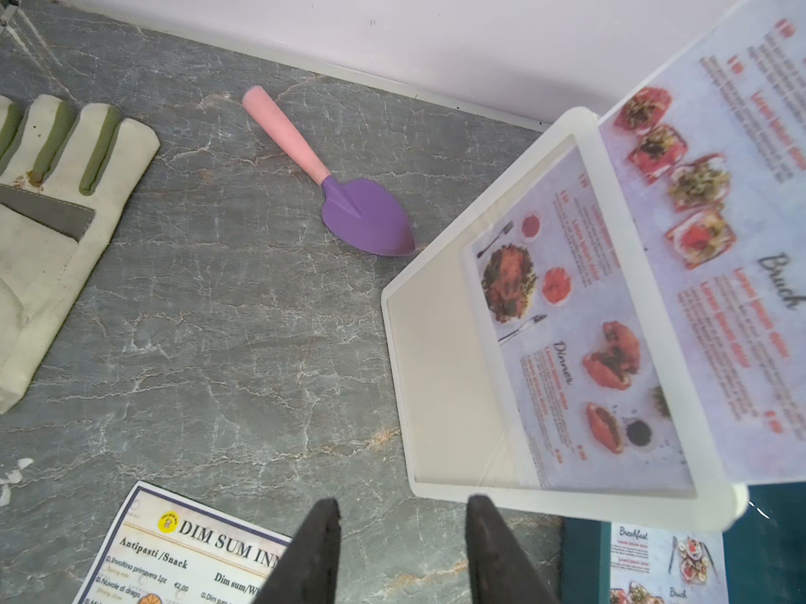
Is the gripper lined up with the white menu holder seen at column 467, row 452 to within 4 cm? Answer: no
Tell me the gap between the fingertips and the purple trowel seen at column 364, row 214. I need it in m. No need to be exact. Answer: 0.30 m
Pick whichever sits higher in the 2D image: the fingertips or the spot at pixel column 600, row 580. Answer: the fingertips
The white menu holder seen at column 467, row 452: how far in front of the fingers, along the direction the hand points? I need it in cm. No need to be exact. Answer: 11 cm
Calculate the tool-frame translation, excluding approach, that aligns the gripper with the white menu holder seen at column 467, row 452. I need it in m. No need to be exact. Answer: 0.05 m right and 0.09 m down
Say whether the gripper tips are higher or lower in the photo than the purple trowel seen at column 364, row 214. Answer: lower
